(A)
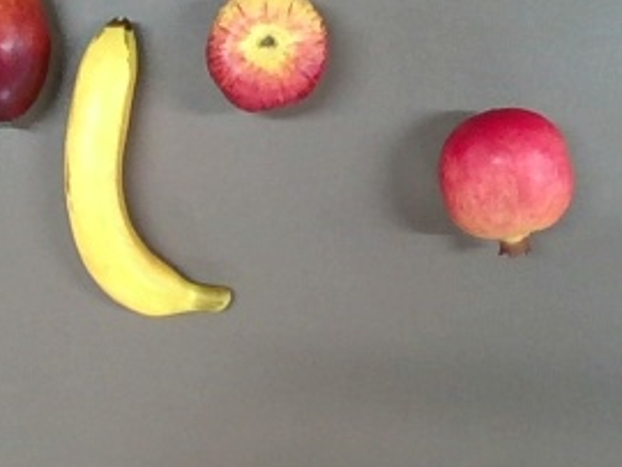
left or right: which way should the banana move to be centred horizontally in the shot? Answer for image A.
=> right
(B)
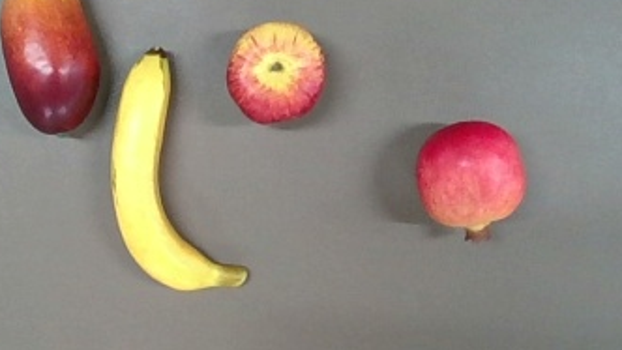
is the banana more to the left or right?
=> left
